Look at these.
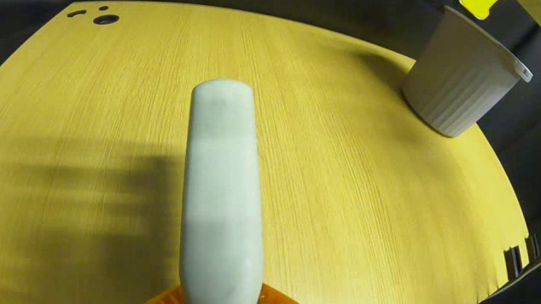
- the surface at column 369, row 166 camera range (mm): 316
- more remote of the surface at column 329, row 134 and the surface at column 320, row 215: surface at column 329, row 134
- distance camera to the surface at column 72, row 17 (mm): 338
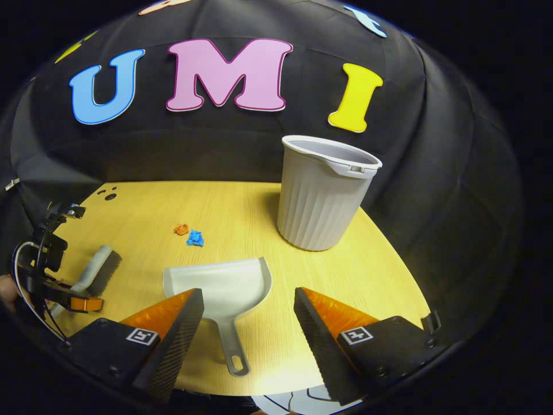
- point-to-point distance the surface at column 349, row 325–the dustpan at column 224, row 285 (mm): 286
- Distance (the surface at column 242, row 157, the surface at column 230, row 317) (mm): 541
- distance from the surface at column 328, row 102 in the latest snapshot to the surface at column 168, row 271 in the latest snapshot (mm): 695
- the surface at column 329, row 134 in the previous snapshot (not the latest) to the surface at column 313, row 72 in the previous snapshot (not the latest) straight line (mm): 141
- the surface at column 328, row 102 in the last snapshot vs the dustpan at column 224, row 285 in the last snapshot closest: dustpan at column 224, row 285 in the last snapshot
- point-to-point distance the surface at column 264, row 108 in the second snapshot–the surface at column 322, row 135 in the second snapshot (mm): 225
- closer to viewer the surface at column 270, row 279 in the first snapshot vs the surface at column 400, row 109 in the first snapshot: surface at column 270, row 279 in the first snapshot
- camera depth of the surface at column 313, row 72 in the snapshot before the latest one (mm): 407
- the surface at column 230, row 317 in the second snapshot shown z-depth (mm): 246
